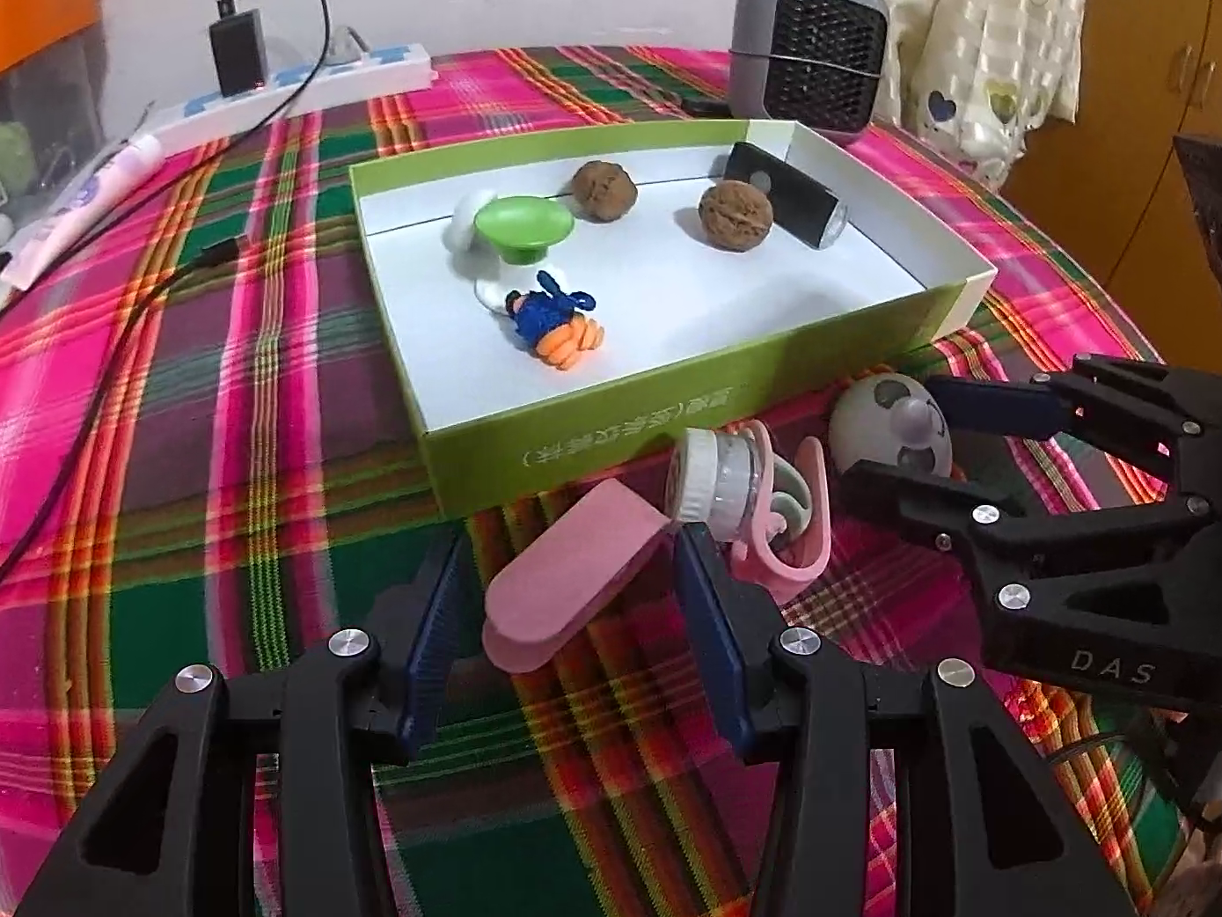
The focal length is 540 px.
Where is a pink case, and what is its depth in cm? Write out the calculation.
Pixel: (579, 565)
Edge pixels: (533, 543), (599, 610)
Apparent size = √((599 - 533)² + (610 - 543)²) = 94 px
Actual size ≈ 1.9 cm
Distance = focal length · actual size / apparent size = 540 · 1.9 / 94 = 10.9 cm
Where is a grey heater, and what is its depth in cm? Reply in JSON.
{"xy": [808, 29], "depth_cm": 26.0}
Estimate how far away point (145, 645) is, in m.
0.100
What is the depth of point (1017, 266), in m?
0.258
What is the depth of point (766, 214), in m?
0.207
